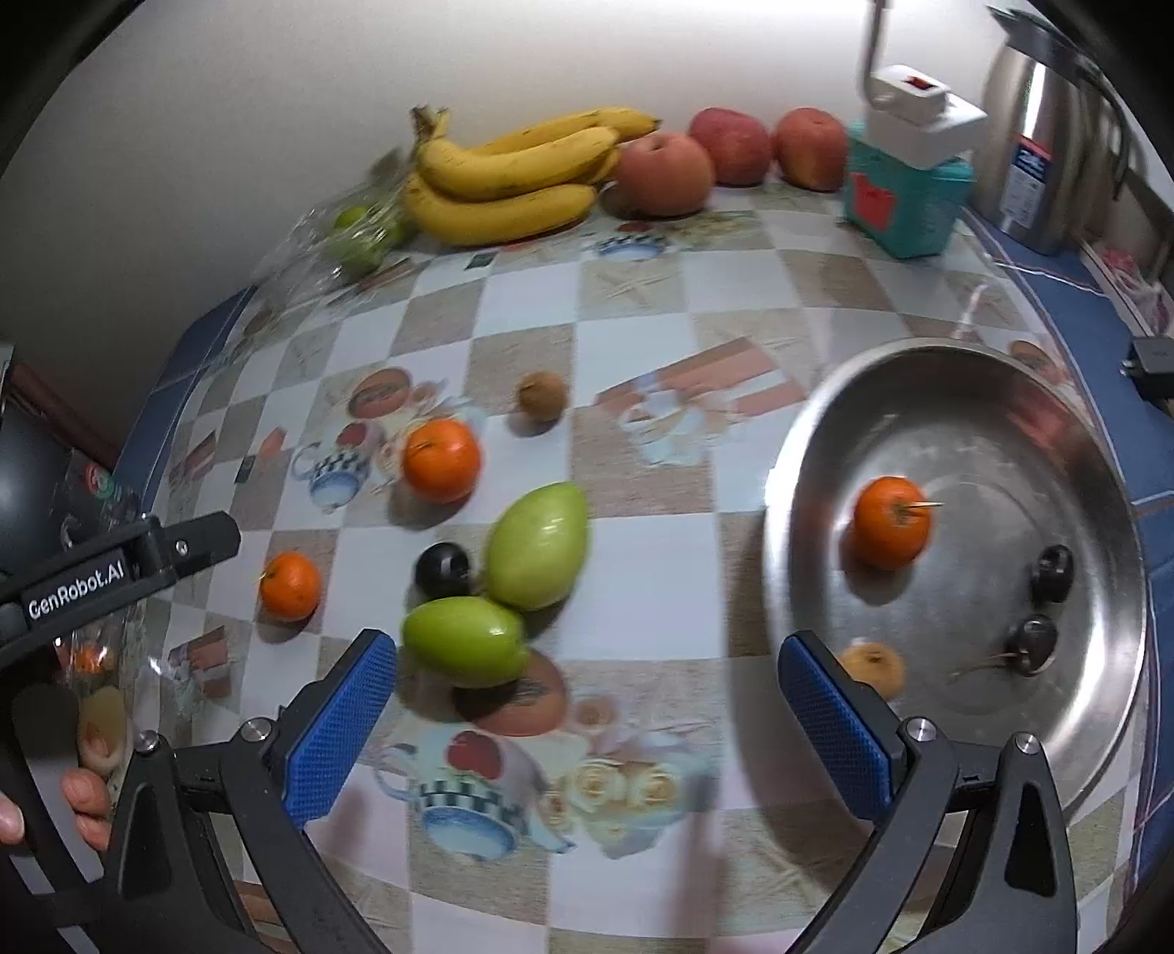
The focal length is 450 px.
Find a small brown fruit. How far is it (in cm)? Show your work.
Pixel: (541, 397)
Edges: (516, 397), (568, 397)
Size in pixels = 568 - 516 = 52 px
Physical size: about 2.5 cm
Depth = focal length * physical size / size in pixels = 450 * 2.5 / 52 = 21.6 cm
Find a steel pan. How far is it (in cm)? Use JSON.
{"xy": [954, 368], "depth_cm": 16.0}
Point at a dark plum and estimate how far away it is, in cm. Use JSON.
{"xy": [442, 571], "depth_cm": 18.0}
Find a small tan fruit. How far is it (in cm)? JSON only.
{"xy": [874, 666], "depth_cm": 12.8}
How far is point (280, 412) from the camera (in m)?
0.289
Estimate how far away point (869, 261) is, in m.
0.229
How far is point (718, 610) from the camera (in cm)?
17.0
